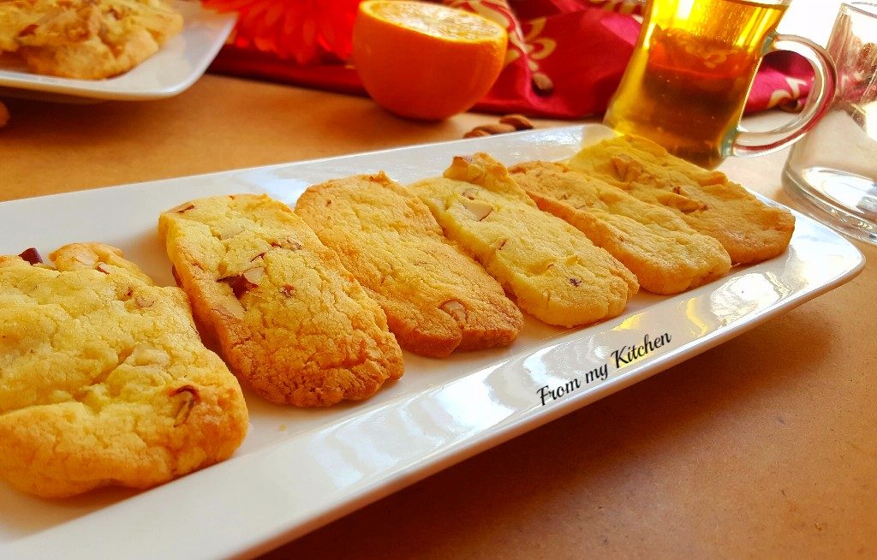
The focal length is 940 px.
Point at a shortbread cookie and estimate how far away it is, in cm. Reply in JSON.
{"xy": [278, 301], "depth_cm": 25.3}
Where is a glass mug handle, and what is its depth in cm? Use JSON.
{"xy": [809, 110], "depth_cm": 39.7}
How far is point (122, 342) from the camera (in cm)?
23.0
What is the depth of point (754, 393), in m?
0.302
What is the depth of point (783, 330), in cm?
33.5
